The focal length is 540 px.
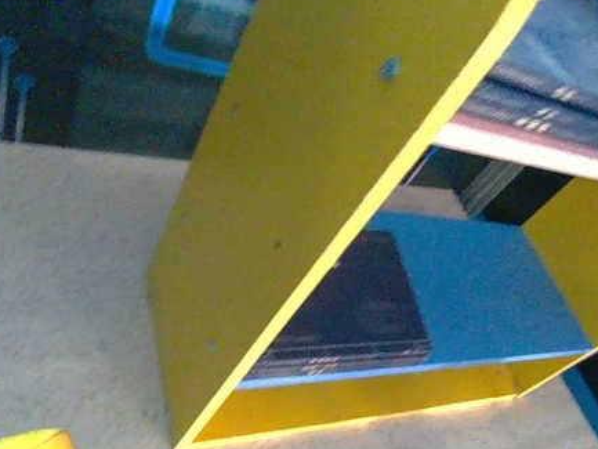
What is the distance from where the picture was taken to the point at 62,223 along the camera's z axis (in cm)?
60.4

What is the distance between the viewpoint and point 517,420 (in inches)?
27.83

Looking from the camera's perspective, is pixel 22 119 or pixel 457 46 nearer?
pixel 457 46

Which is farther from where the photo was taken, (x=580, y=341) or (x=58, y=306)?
(x=580, y=341)

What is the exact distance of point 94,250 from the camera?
1.964ft

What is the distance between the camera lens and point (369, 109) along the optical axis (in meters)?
0.263

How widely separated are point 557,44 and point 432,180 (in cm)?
70.6

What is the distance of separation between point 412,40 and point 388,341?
0.289 metres

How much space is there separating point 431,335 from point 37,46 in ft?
1.620

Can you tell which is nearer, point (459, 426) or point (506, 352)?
point (506, 352)

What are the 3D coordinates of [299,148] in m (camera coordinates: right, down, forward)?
(0.000, -0.044, 0.320)

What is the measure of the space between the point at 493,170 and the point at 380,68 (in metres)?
0.791

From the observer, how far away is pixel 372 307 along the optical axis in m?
0.475

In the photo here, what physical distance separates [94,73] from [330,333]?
1.303ft

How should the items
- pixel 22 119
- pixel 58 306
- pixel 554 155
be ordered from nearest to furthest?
pixel 554 155
pixel 58 306
pixel 22 119

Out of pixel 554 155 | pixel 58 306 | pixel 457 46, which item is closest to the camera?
pixel 457 46

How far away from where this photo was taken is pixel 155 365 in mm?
540

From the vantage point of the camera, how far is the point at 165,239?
1.796 ft

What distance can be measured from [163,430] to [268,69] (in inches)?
13.47

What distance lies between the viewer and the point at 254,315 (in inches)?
14.15

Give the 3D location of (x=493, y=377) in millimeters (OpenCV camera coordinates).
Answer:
(274, 215, 725)

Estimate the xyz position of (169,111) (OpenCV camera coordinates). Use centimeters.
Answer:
(-15.8, -13.8, 68.4)

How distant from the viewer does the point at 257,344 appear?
361 mm
